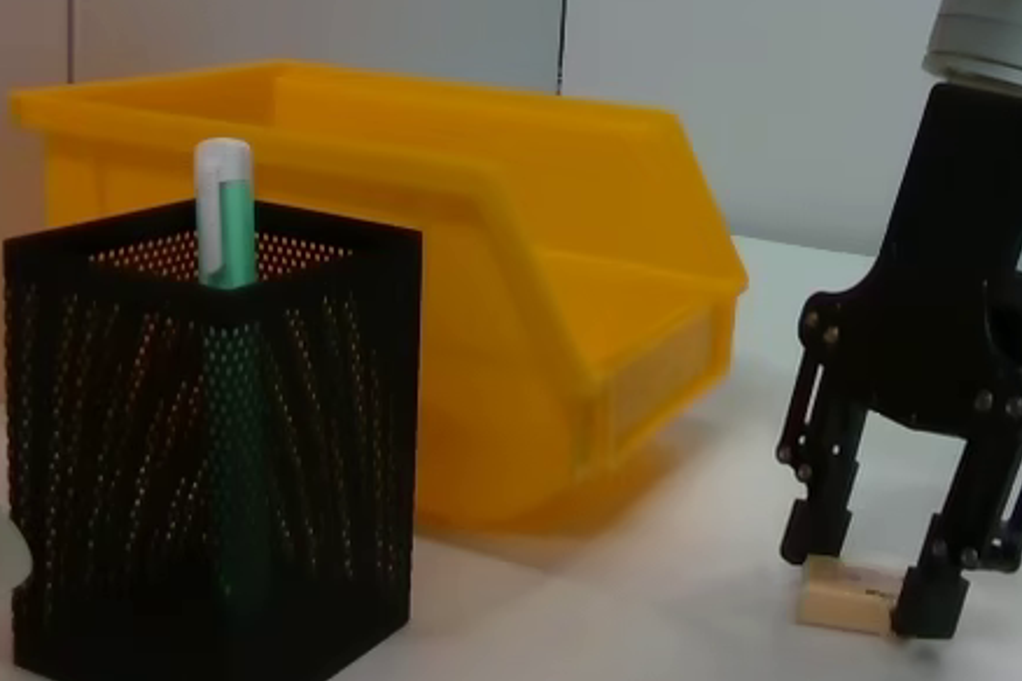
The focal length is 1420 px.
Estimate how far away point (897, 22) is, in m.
0.84
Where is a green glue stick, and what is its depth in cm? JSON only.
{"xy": [225, 236], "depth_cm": 38.3}
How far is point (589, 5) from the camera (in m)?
0.90
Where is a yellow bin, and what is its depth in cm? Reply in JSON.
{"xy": [507, 271], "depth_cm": 41.7}
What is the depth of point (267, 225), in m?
0.40
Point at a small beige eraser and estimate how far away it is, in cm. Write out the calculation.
Location: (843, 602)
Opposite edges: (798, 588), (895, 603)
Span in pixels = sqrt((895 - 798)**2 + (603 - 588)**2) = 98 px
Physical span ~ 2.7 cm
Depth = focal length * physical span / span in pixels = 1420 * 2.7 / 98 = 39.1 cm
